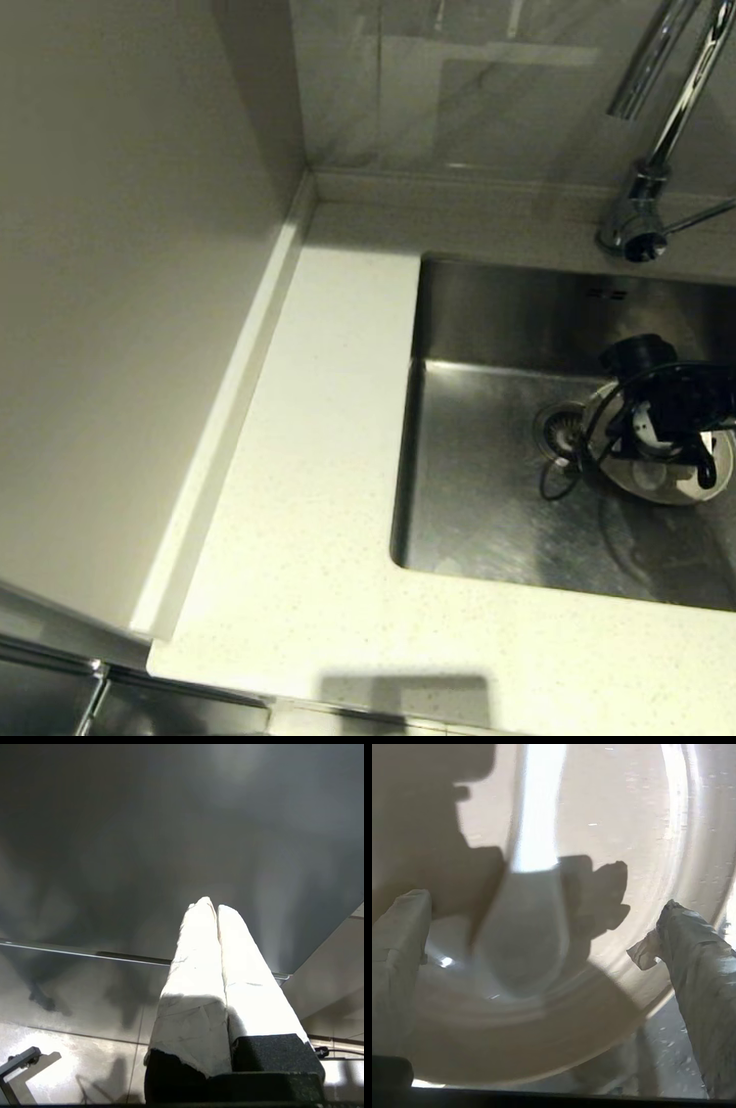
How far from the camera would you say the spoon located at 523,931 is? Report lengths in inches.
6.1in
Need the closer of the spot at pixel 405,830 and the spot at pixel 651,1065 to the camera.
the spot at pixel 405,830
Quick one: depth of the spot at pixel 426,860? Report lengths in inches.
5.1in
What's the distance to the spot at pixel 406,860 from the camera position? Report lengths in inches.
5.0in
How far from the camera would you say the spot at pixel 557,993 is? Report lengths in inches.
6.7in
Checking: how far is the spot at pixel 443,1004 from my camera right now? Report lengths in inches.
5.7in
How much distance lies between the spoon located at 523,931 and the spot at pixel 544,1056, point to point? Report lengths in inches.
2.4in
